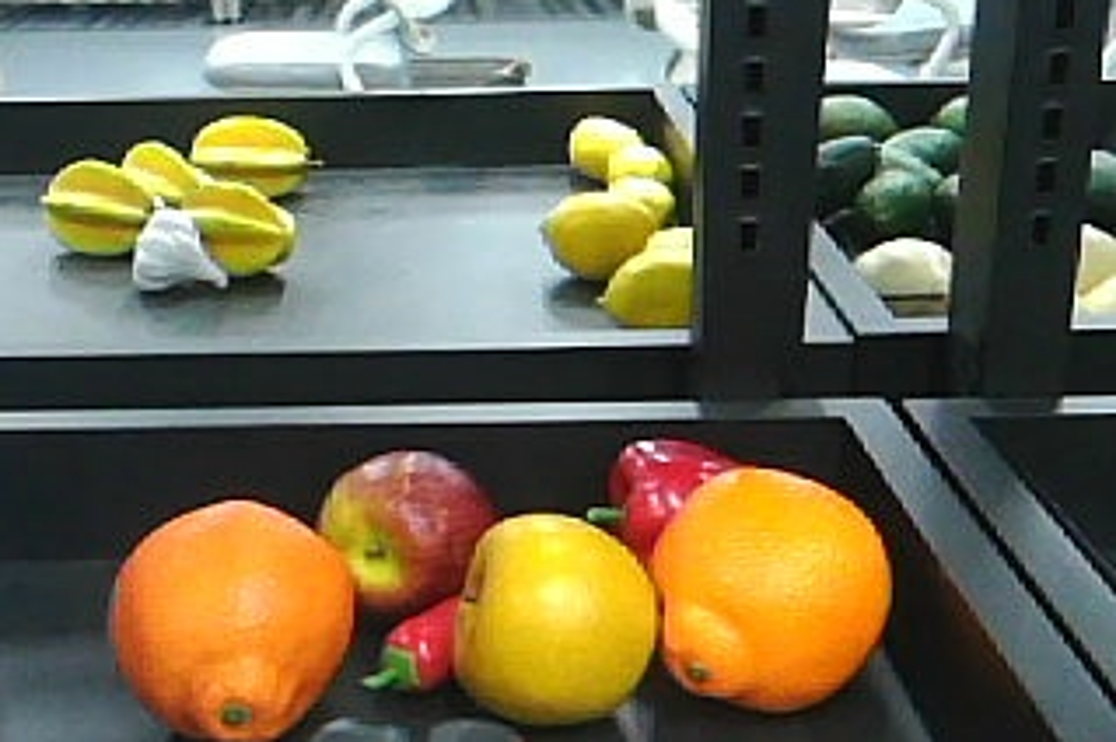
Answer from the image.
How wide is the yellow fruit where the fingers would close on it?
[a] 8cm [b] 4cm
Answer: [a] 8cm
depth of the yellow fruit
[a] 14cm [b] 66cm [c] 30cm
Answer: [b] 66cm
